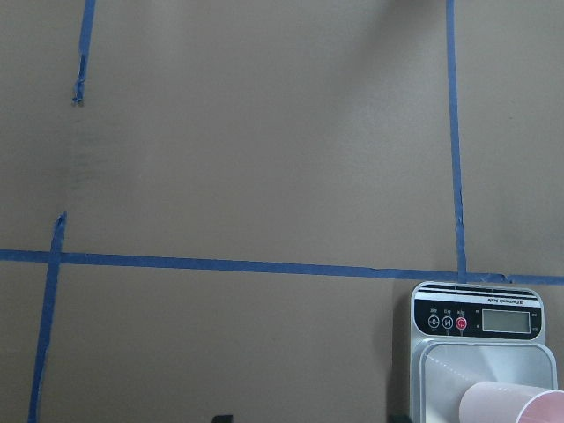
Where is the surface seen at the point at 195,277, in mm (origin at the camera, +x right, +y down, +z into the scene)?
(-82, 59, 383)

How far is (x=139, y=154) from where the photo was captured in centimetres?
39.3

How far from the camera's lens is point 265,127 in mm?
420

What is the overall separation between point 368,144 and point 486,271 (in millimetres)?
185

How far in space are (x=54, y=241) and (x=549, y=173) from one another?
52.8cm

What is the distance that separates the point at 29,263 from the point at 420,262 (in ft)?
1.221

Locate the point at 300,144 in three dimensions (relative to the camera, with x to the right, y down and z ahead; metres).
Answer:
(0.019, -0.072, 0.424)

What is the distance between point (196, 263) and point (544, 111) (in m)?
0.437

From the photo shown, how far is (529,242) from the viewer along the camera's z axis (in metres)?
0.451

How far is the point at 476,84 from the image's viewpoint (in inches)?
18.64

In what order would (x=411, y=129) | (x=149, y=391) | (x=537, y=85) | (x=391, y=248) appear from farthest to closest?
(x=537, y=85) → (x=411, y=129) → (x=391, y=248) → (x=149, y=391)

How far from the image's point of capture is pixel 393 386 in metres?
0.398

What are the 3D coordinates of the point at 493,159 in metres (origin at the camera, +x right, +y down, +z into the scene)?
(0.237, -0.061, 0.461)

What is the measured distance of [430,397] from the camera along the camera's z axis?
37.1 centimetres

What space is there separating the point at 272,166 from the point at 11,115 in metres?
0.248

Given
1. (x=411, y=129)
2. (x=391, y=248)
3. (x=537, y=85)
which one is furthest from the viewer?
(x=537, y=85)

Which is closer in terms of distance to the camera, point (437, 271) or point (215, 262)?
point (215, 262)

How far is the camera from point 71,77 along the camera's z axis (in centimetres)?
39.4

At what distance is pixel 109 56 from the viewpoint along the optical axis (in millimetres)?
404

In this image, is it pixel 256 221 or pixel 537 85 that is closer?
pixel 256 221

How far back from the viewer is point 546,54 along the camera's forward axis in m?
0.499

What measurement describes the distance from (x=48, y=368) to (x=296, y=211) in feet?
0.853
